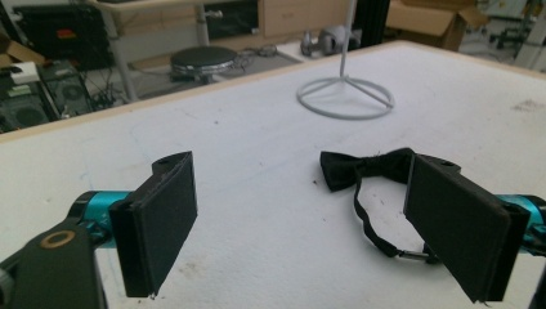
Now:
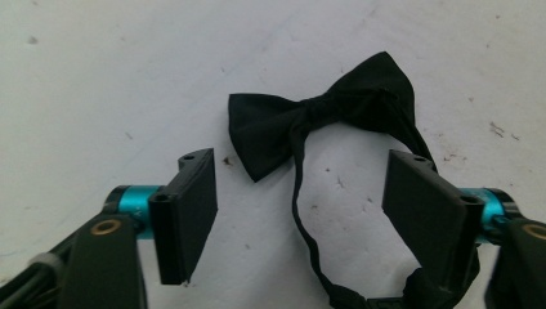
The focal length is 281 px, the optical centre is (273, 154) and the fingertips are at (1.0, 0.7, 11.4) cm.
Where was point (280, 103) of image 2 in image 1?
[349, 157]
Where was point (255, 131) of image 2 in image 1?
[334, 166]
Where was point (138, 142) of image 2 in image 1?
[265, 167]
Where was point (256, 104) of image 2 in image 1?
[337, 156]
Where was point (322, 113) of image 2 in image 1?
[373, 165]
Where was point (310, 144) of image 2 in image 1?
[365, 182]
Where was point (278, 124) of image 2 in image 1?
[348, 165]
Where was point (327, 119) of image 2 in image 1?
[376, 169]
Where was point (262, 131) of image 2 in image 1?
[339, 166]
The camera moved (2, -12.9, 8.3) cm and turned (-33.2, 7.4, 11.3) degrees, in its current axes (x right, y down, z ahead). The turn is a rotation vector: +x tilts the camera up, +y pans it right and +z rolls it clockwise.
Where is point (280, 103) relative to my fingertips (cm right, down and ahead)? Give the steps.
Match in image 1: (349, 157)
Lens distortion: small
Corrected for the turn = (349, 157) rotated by (33.2, -7.4, -11.3) degrees = (302, -37)
Disparity in y = -37 - 103 = -140 px
Pixels from centre = -37 - 154 = -191 px
Depth = (focal length × move down - pixels from centre × move ahead) / disparity = (281 × (-12.9) - (-191) × 8.3) / (-140) = (-3624.9 - (-1585.3)) / (-140) = -2039.6 / (-140) = 14.6 cm
Right of the camera = (x - centre x) × depth / focal length = (280 - 273) × 14.6 / 281 = 0.4 cm
Down from the camera = (y - centre y) × depth / focal length = (103 - 154) × 14.6 / 281 = -2.6 cm
Offset = (right, down, depth) - fingertips = (0.4, -2.6, 14.6) - (1.0, 0.7, 11.4) = (-0.6, -3.3, 3.2) cm
Is that point where the fingertips would close? no
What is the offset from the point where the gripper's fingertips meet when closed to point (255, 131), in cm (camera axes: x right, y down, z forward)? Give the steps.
Match in image 1: (334, 166)
Lens distortion: small
Corrected for the turn = (334, 166) rotated by (33.2, -7.4, -11.3) degrees = (286, -22)
Disparity in y = -22 - 131 = -153 px
Pixels from centre = -22 - 154 = -176 px
Depth = (focal length × move down - pixels from centre × move ahead) / disparity = (281 × (-12.9) - (-176) × 8.3) / (-153) = (-3624.9 - (-1460.8)) / (-153) = -2164.1 / (-153) = 14.1 cm
Right of the camera = (x - centre x) × depth / focal length = (255 - 273) × 14.1 / 281 = -0.9 cm
Down from the camera = (y - centre y) × depth / focal length = (131 - 154) × 14.1 / 281 = -1.2 cm
Offset = (right, down, depth) - fingertips = (-0.9, -1.2, 14.1) - (1.0, 0.7, 11.4) = (-1.9, -1.9, 2.7) cm
Is that point where the fingertips would close? no
